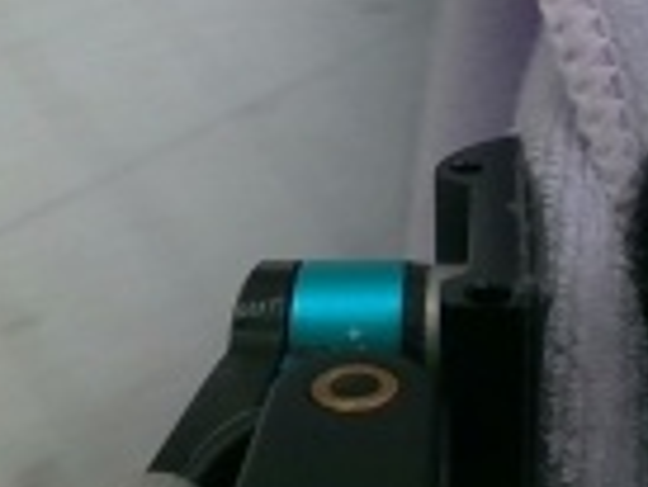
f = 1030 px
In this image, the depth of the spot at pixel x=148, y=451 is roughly 12.0 centimeters.
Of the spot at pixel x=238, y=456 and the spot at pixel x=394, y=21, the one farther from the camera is the spot at pixel x=394, y=21.
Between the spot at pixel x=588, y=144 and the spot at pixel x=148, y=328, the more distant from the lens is the spot at pixel x=148, y=328.
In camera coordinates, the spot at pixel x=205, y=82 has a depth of 14.5 centimeters.
